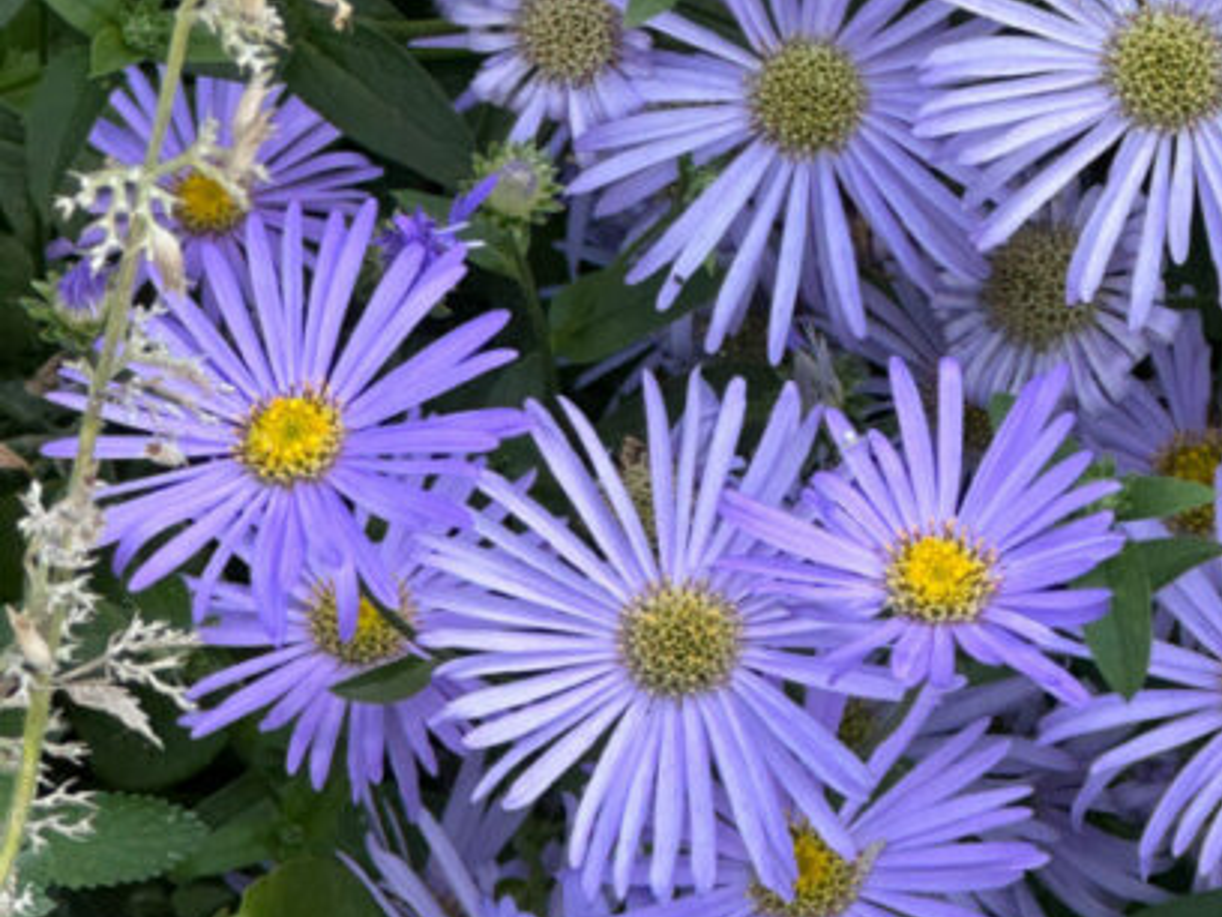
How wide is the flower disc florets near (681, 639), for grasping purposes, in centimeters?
Around 1.2 cm
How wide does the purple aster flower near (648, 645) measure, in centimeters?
Around 5.1 cm
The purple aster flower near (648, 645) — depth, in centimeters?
Around 35.6 cm
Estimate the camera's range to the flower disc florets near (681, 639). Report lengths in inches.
Around 13.9 in
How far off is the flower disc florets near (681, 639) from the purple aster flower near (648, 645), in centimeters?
Around 0.4 cm
